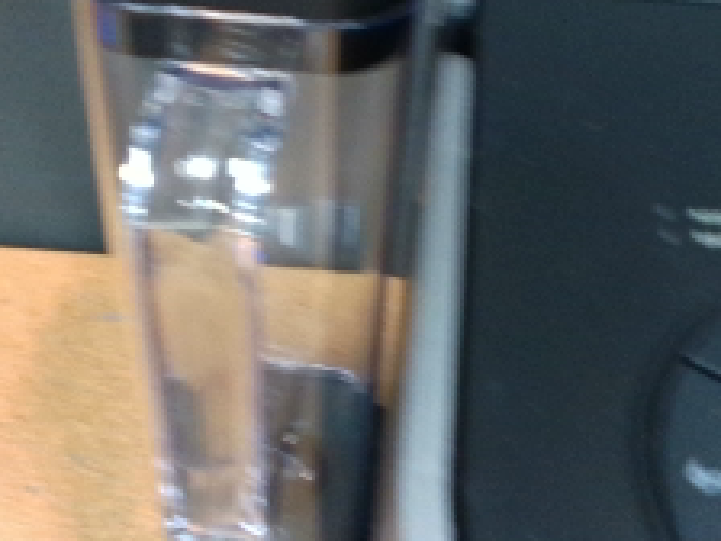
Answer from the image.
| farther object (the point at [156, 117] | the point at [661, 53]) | point at [156, 117] |
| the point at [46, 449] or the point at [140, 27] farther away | point at [46, 449] |
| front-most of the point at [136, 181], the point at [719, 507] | point at [719, 507] |
